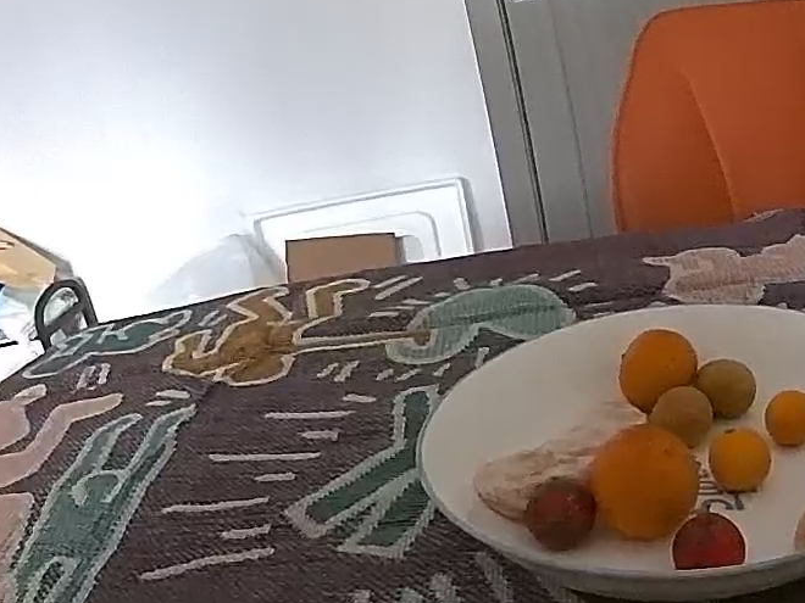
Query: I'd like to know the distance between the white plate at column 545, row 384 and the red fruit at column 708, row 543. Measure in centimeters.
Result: 13.8
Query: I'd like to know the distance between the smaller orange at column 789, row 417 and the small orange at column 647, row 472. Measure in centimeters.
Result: 8.5
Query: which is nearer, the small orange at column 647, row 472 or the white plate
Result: small orange
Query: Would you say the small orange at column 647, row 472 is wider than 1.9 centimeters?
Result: Yep.
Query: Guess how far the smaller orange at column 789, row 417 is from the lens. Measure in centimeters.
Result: 34.9
